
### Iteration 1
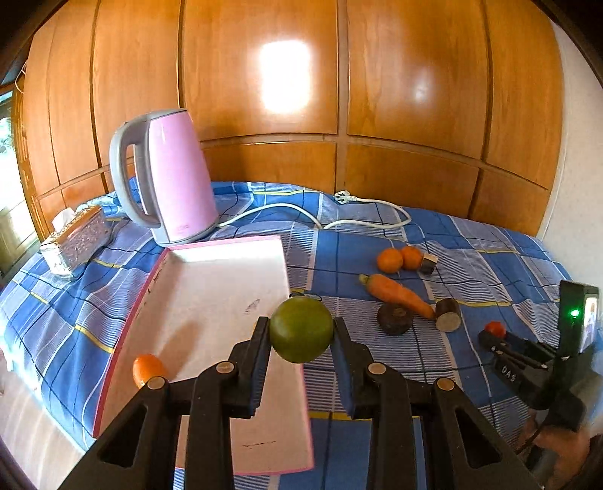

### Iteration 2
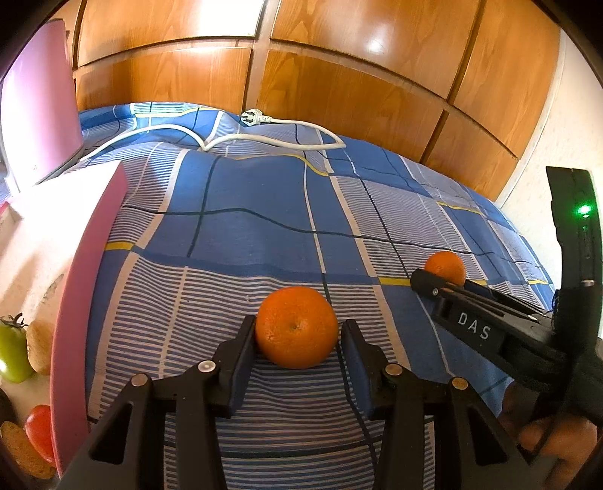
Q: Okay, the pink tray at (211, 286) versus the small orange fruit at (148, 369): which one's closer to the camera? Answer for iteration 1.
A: Pretty sure it's the small orange fruit.
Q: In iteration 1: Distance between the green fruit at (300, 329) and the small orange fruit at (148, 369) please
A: Close to 6.3 inches.
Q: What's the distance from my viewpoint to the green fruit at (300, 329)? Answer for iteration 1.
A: That's 4.0 inches.
